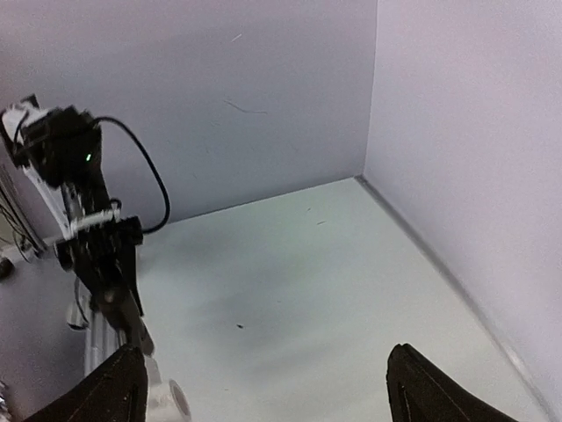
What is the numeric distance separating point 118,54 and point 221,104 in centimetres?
27.3

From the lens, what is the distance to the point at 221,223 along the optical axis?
80.5cm

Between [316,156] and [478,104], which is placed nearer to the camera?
[478,104]

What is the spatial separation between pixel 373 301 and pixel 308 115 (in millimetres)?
501

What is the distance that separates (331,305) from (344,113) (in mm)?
527

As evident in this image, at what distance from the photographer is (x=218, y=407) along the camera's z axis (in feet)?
1.453

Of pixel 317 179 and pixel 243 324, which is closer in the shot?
pixel 243 324

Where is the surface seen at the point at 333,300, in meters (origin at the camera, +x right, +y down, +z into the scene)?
(0.122, 0.184, 0.605)

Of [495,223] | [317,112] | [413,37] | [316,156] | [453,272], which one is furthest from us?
[316,156]

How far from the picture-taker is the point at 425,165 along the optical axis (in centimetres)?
67.8

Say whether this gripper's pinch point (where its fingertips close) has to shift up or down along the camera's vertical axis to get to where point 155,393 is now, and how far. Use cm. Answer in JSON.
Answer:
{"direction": "down", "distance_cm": 7.2}

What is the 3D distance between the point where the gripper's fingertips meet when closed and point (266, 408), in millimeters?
447

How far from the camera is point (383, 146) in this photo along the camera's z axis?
32.60 inches

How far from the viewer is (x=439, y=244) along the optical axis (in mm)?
688

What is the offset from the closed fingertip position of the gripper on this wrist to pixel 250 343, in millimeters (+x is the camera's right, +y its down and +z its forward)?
(-48, 199, 447)

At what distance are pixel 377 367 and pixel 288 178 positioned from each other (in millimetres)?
573

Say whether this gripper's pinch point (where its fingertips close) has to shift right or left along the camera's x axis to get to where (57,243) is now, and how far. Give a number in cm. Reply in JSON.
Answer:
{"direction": "left", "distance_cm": 22.7}

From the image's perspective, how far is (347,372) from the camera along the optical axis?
48.2cm

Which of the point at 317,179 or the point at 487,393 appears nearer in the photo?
the point at 487,393

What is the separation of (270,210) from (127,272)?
0.573m

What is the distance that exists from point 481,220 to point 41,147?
0.740m

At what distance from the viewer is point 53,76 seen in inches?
19.72

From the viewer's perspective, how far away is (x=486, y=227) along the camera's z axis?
528mm

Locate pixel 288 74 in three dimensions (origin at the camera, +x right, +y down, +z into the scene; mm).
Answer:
(35, -341, 700)

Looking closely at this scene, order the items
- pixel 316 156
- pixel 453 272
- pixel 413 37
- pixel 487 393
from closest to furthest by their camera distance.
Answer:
pixel 487 393
pixel 413 37
pixel 453 272
pixel 316 156

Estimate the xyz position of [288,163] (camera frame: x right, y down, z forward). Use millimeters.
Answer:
(40, -139, 854)

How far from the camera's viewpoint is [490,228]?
1.701ft
